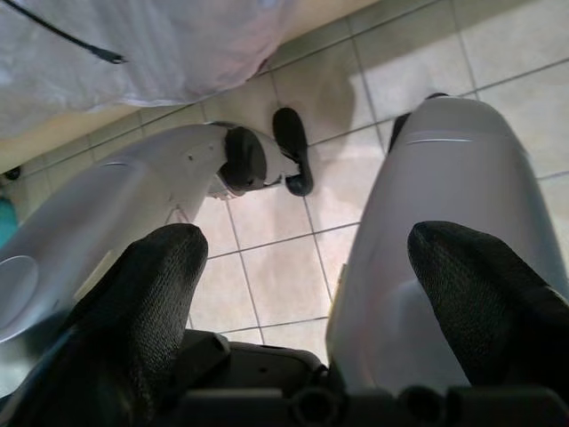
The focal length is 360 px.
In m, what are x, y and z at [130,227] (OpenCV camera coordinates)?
(-0.102, 0.011, 0.238)

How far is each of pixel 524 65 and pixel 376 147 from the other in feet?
0.89

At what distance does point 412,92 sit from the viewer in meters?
0.66

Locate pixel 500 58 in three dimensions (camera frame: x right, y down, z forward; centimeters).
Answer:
(36.5, -25.9, 61.0)

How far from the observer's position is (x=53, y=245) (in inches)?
8.02

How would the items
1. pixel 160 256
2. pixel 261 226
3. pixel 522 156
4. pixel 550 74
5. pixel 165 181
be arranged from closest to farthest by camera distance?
pixel 160 256
pixel 522 156
pixel 165 181
pixel 550 74
pixel 261 226

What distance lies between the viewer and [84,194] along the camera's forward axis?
23.8 cm

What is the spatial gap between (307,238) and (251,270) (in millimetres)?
158

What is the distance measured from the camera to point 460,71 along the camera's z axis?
24.76 inches

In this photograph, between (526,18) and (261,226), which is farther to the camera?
(261,226)

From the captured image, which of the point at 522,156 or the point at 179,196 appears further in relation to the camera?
the point at 179,196

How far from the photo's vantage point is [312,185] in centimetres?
74.2

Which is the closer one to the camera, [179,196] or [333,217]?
[179,196]

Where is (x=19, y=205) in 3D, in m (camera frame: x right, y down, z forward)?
(-0.785, -0.016, 1.060)

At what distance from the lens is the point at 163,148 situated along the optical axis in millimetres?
306

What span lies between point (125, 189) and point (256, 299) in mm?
620

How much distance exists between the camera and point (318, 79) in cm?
70.5

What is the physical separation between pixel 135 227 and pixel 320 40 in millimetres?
590

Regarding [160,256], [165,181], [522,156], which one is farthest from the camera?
[165,181]

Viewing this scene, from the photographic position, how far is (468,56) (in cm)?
62.4

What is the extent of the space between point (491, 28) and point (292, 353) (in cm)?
66.4

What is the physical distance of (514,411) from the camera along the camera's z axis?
47mm
